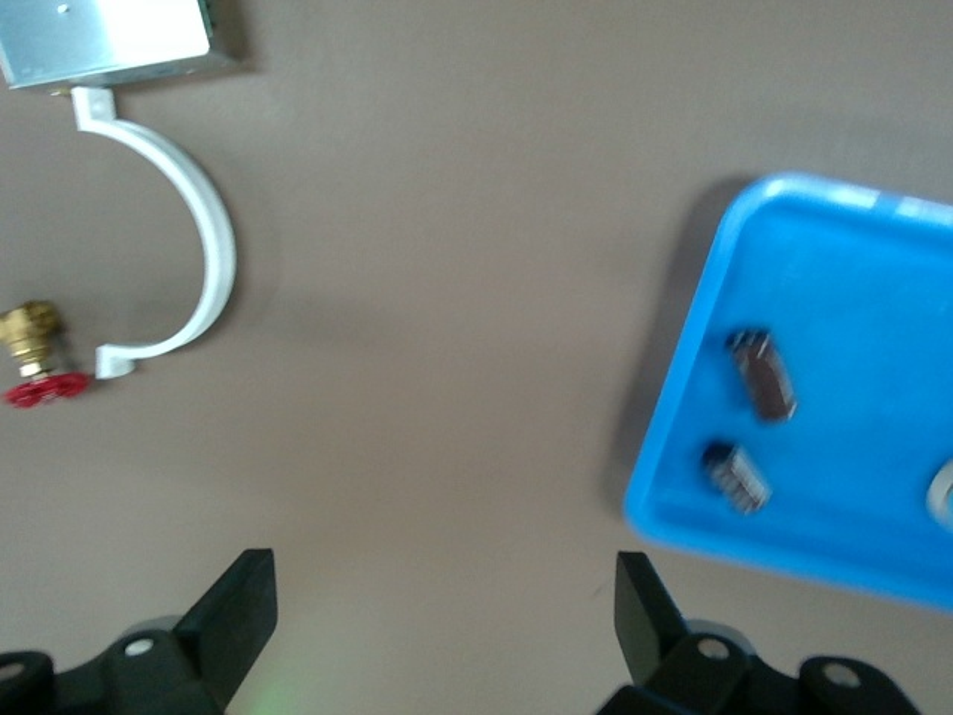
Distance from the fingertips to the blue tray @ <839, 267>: 349 mm.
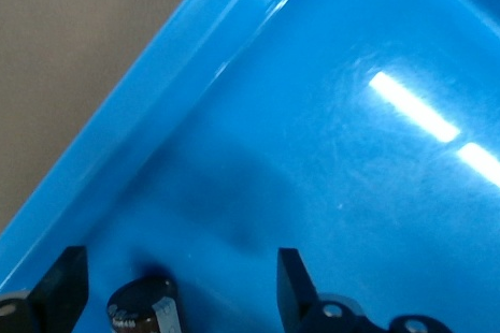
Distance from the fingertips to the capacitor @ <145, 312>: 19 mm.
